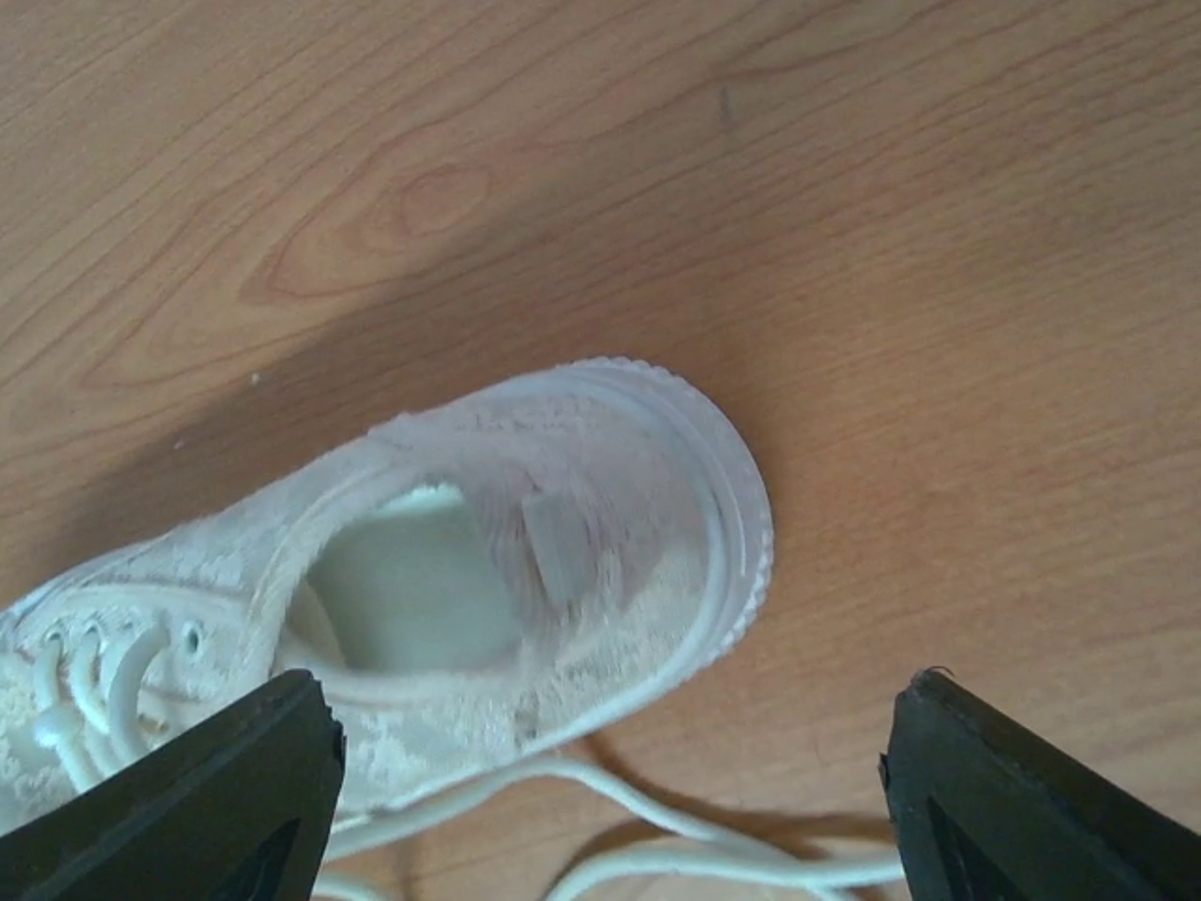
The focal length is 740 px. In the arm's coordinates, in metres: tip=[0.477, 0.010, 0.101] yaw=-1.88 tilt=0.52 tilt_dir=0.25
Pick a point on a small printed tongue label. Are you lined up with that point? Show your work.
Small printed tongue label: pixel (556, 526)
Spot straight below the gripper: (671, 638)
Error right in the image ≈ -0.013 m
Error up in the image ≈ 0.022 m
Image right, in the arm's axes = (cos(yaw), sin(yaw)) = (cos(-1.88), sin(-1.88)) = (-0.304, -0.953)
Image up, in the arm's axes = (-sin(yaw), cos(yaw)) = (0.953, -0.304)
Move = error right × image right + error up × image up = -0.013 × (-0.304, -0.953) + 0.022 × (0.953, -0.304) = (0.025, 0.006) m
Target = tip + move = (0.477, 0.010) + (0.025, 0.006) = (0.502, 0.016) m
Length of the move = √(0.025² + 0.006²) = 0.026 m
Lined up (within 0.02 m)? 0.026 ≥ 0.02, so no
